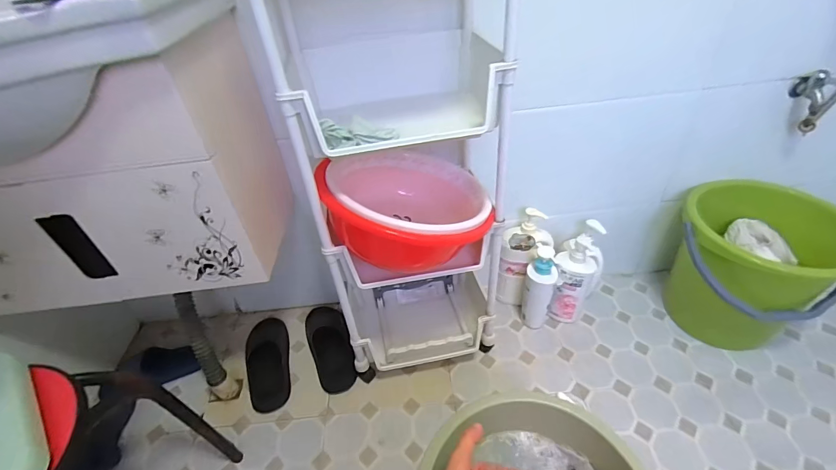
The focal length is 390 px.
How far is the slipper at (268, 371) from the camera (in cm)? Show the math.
Edges: (266, 318), (269, 413)
Real span parallel to the image plane ≈ 24.0 cm
Apparent span = √((269 - 266)² + (413 - 318)²) = 95 px
Distance from the camera = focal length · real span / apparent span = 390 · 24.0 / 95 = 98.5 cm
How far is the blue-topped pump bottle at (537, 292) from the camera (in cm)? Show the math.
Edges: (546, 245), (534, 328)
Real span parallel to the image plane ≈ 21.2 cm
Apparent span = √((546 - 534)² + (328 - 245)²) = 84 px
Distance from the camera = focal length · real span / apparent span = 390 · 21.2 / 84 = 98.4 cm
